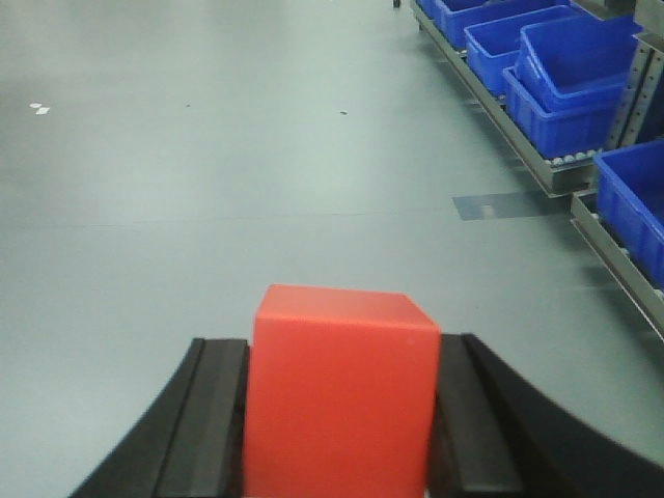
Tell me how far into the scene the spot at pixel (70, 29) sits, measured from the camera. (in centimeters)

Depth: 321.0 cm.

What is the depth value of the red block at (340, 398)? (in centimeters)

The depth is 10.4 cm.

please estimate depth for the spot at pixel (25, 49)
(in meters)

Roughly 2.991 m from the viewpoint.

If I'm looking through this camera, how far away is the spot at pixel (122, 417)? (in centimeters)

Approximately 117.8 cm.

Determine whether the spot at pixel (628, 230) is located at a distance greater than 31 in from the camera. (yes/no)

Yes

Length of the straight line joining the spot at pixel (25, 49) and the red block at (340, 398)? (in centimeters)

Straight line: 354.7 cm.

